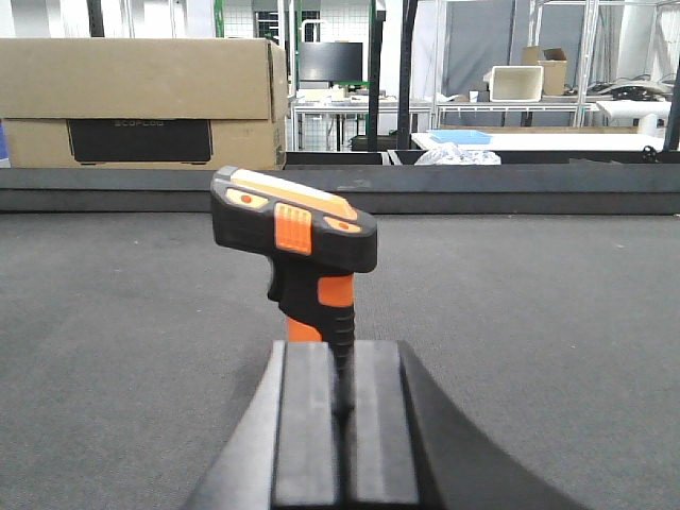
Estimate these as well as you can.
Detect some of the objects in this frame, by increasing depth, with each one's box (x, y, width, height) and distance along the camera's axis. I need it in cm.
brown cardboard box: [0, 38, 287, 131], 90.9 cm
white plastic bag: [415, 142, 87, 23], 161.5 cm

